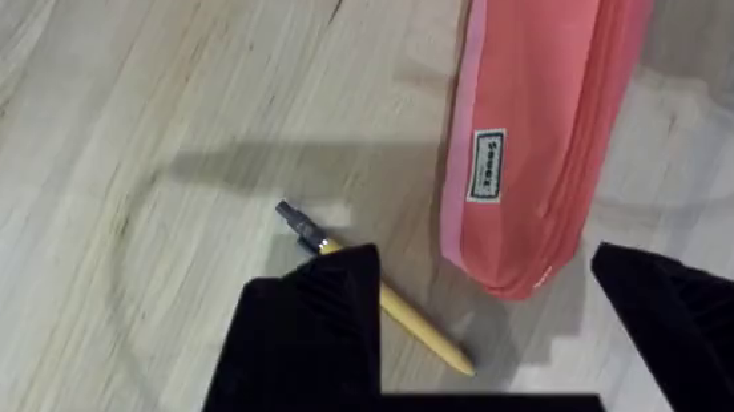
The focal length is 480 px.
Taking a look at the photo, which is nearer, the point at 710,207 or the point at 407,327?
the point at 407,327

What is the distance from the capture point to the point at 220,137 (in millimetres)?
273

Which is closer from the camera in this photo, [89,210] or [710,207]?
[89,210]

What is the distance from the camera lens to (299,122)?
27.6 cm

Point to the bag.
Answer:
(540, 125)

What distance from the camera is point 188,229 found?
0.886 ft

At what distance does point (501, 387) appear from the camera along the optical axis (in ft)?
0.92

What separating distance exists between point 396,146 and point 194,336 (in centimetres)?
15.6

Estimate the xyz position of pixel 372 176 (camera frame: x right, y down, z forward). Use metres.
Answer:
(0.004, -0.017, 0.278)

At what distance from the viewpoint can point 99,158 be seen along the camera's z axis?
26.8cm

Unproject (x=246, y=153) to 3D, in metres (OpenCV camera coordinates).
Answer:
(-0.067, -0.029, 0.274)

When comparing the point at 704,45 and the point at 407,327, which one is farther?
the point at 704,45

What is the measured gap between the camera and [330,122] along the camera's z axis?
0.28 meters

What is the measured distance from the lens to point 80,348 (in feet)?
0.87

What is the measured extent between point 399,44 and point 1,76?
0.709 feet

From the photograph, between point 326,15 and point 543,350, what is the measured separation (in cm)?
23.2

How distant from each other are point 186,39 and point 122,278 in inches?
5.37

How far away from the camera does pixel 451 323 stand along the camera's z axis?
27.9 centimetres
